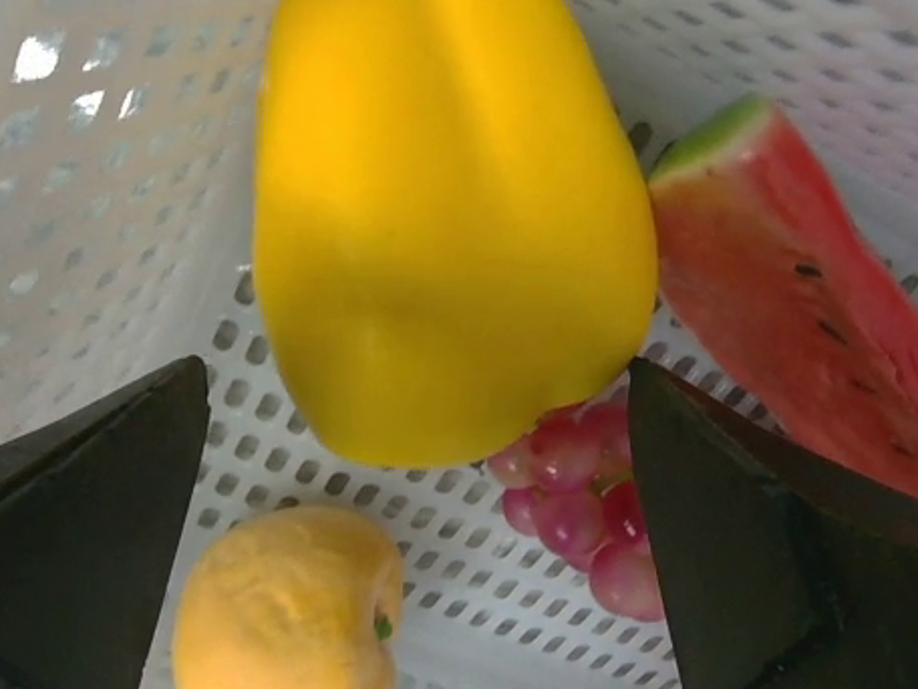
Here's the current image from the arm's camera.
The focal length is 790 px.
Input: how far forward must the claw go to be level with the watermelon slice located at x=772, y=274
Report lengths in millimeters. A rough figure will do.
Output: 7
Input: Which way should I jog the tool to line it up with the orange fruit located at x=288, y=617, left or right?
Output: left
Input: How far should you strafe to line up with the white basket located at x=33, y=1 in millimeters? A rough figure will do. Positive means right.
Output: -37
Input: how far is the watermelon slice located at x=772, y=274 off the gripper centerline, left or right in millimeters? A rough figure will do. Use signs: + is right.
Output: 62
